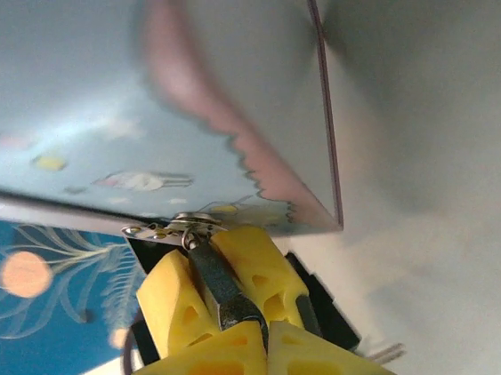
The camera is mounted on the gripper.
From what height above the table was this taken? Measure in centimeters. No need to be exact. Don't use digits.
nine centimetres
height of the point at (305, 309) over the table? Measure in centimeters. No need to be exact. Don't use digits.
eight centimetres
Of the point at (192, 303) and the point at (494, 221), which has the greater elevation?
the point at (192, 303)
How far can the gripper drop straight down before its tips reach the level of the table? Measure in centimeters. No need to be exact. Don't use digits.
ten centimetres
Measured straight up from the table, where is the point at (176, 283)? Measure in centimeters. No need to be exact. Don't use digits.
twelve centimetres
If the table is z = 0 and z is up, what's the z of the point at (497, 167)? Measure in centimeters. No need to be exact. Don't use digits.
zero centimetres
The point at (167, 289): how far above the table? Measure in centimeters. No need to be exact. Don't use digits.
twelve centimetres
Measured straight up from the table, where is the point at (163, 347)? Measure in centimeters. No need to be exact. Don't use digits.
thirteen centimetres
